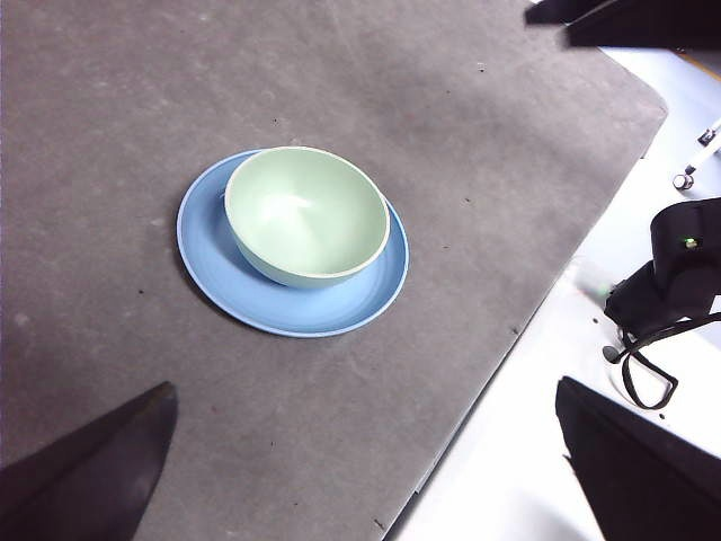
Q: distance between the bowl at (306, 214) and point (150, 197)? Reply in plain English.
A: Roughly 137 mm in a straight line.
Q: What's the distance between point (245, 211) and the plate at (372, 298)? Reply in plain English.
A: About 133 mm, straight-line.
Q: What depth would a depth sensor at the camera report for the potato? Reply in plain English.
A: I'd need a view that shows the potato, and this one doesn't.
